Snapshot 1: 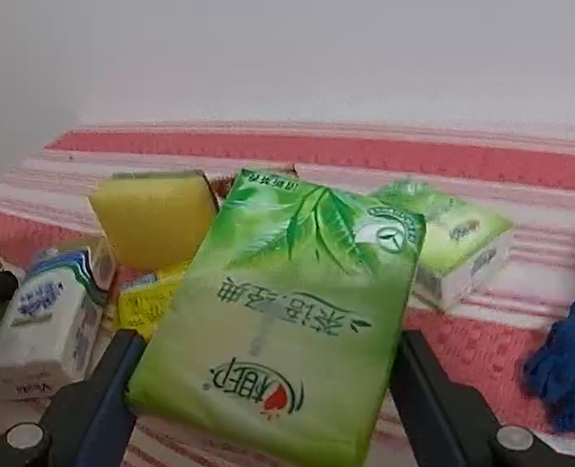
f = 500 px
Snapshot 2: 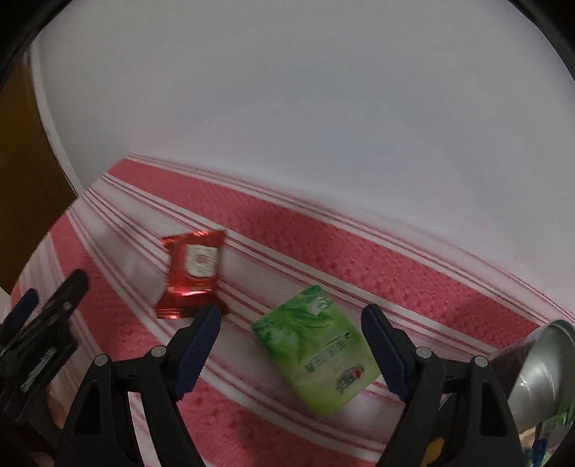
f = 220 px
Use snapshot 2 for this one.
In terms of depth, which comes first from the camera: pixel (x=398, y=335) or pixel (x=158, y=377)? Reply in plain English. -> Pixel (x=158, y=377) is closer to the camera.
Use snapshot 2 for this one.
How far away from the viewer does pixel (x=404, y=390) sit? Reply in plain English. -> Its depth is about 2.2 in.
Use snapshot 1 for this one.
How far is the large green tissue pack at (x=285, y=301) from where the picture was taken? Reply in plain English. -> Looks like 4.3 in.
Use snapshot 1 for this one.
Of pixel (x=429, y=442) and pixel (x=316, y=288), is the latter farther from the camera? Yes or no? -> Yes
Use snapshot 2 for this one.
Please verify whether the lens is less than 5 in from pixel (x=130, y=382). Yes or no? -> Yes
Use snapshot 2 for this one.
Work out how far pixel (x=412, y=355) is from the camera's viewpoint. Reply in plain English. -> Maybe 2.7 in.
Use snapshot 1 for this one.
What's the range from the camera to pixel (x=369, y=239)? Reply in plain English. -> Depth: 4.7 in.
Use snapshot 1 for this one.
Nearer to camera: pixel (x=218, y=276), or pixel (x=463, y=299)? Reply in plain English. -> Pretty sure it's pixel (x=218, y=276).
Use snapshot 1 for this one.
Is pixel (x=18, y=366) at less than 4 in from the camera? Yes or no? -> No
